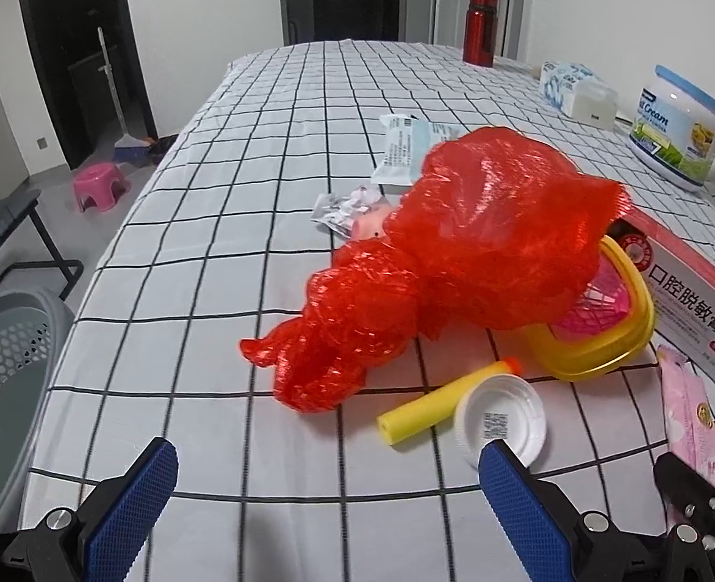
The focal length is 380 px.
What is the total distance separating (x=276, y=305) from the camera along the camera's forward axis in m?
0.19

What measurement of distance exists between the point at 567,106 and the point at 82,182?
82.74 inches

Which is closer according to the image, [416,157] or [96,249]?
[416,157]

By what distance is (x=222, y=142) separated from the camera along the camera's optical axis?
1.139ft

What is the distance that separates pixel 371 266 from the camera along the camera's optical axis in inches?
5.77

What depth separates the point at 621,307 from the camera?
0.582 feet

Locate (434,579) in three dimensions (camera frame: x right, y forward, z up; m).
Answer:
(0.030, 0.103, -0.102)

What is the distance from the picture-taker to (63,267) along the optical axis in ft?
3.95

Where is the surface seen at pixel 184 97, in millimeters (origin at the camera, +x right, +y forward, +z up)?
(-1071, 1998, 1285)

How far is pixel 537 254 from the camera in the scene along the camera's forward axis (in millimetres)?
120

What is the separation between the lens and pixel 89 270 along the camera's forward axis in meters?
1.33

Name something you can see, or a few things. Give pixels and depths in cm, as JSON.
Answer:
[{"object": "white lid", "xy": [501, 419], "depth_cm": 14.3}, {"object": "yellow foam stick", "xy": [427, 410], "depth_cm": 14.2}, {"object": "checked tablecloth", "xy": [220, 270], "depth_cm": 21.1}, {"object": "mask packet", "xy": [406, 148], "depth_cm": 27.9}, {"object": "red plastic bag", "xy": [458, 251], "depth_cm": 12.7}]

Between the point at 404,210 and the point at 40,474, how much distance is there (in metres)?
0.20

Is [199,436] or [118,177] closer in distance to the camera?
[199,436]

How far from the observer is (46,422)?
0.13m

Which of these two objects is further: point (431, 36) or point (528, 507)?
point (431, 36)

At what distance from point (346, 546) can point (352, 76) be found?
623mm

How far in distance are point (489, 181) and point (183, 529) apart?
0.17m
